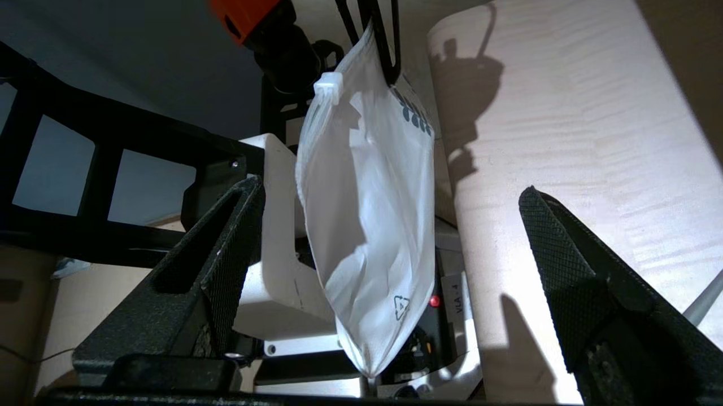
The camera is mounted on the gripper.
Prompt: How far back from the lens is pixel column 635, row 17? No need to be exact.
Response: ~35 centimetres

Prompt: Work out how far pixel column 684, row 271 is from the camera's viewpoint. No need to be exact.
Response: ~27 centimetres

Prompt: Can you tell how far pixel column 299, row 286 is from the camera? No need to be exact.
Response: ~30 centimetres

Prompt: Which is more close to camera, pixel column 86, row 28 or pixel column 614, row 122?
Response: pixel column 614, row 122

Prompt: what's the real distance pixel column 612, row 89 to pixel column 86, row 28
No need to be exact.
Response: ~89 centimetres

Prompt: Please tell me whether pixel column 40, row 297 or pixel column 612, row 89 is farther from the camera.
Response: pixel column 40, row 297

